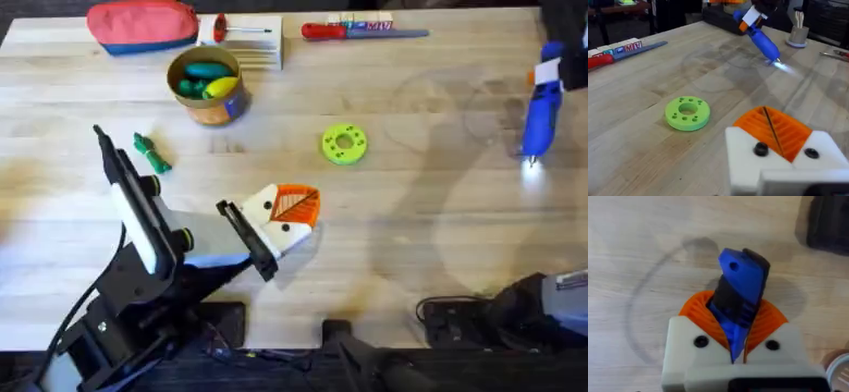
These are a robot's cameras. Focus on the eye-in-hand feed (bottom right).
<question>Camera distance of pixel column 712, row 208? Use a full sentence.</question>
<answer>Relative to the camera, pixel column 712, row 208 sits at a depth of 26.1cm.</answer>
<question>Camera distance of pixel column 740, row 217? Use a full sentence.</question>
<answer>In camera coordinates, pixel column 740, row 217 has a depth of 26.6cm.</answer>
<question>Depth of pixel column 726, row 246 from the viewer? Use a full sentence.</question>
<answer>Seen from the camera, pixel column 726, row 246 lies at a depth of 27.0cm.</answer>
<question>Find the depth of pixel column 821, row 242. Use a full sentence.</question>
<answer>From the viewpoint of this photo, pixel column 821, row 242 is 23.9cm away.</answer>
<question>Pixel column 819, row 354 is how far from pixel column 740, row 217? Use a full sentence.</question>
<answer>As the crow flies, pixel column 740, row 217 to pixel column 819, row 354 is 24.5cm.</answer>
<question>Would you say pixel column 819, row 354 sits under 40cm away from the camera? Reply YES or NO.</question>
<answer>YES</answer>
